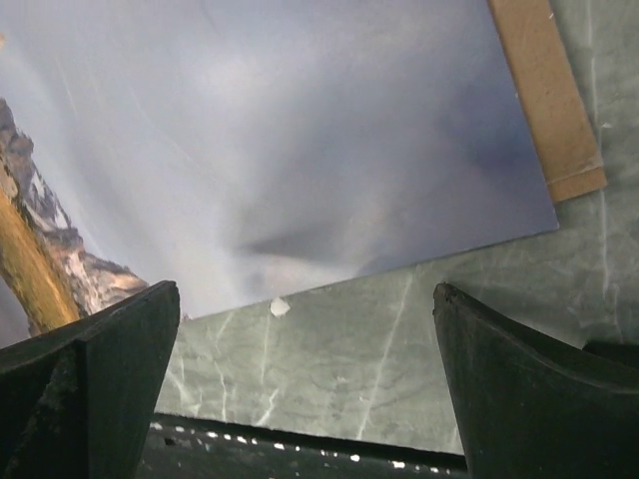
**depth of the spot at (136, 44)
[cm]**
approximately 14.8 cm

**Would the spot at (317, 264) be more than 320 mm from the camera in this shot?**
no

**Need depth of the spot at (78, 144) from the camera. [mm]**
approximately 178 mm

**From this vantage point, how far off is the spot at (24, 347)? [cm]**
approximately 8.9 cm

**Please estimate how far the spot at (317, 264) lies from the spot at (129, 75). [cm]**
approximately 9.6 cm

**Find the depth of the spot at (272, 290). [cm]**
approximately 17.4 cm

